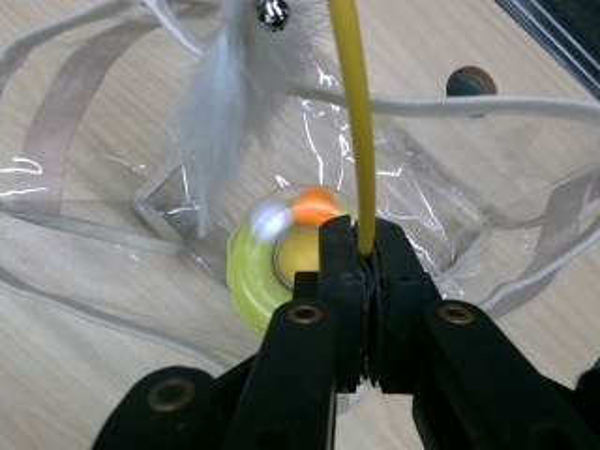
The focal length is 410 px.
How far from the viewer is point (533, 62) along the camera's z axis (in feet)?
1.22

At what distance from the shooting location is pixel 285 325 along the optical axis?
0.07 m

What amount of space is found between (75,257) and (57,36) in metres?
0.18

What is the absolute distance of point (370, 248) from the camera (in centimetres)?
9.7

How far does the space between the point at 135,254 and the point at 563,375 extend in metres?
0.39

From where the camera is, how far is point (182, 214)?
0.34 meters

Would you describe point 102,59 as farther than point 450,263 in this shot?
No

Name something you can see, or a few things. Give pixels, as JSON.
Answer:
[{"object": "small silver bell", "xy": [274, 10]}, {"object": "yellow wand", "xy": [355, 113]}, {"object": "orange ball", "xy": [315, 205]}, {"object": "white feather", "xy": [235, 104]}]

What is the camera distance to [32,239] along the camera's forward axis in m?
0.34

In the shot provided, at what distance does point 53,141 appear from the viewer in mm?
266

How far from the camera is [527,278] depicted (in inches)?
5.94

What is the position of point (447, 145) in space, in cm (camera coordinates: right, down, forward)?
(13.2, -7.2, 35.9)

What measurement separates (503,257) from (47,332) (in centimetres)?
38.6

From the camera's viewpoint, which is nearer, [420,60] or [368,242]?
[368,242]

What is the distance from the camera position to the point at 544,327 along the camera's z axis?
353 mm

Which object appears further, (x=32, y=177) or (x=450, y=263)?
(x=450, y=263)

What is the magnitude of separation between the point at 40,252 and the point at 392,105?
0.31 meters

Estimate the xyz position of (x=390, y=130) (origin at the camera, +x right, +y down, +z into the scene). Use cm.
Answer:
(8.1, -8.4, 35.6)
